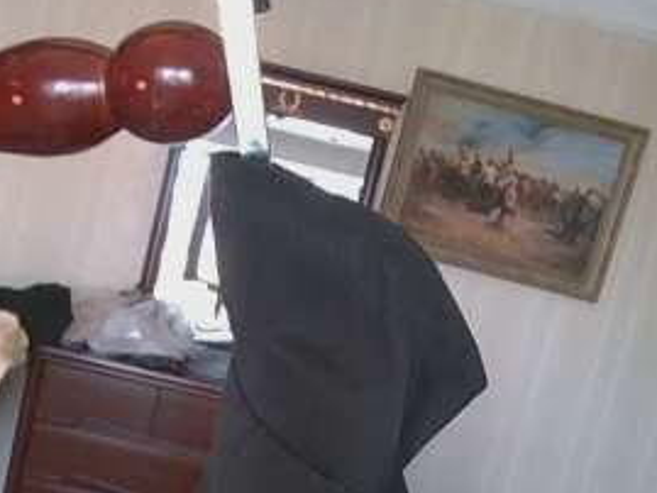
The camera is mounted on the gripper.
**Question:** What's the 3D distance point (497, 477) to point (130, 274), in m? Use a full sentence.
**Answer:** Between point (497, 477) and point (130, 274), the distance is 1.48 m.

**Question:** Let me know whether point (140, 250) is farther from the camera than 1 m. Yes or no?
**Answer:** Yes

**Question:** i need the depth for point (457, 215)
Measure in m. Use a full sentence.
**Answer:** Looking through the camera, point (457, 215) is about 3.38 m away.

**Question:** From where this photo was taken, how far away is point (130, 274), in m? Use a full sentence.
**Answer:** Point (130, 274) lies at roughly 3.28 m from the camera.

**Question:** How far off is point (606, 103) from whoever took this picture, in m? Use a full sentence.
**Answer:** Along the camera's viewing axis, point (606, 103) is 3.43 m out.

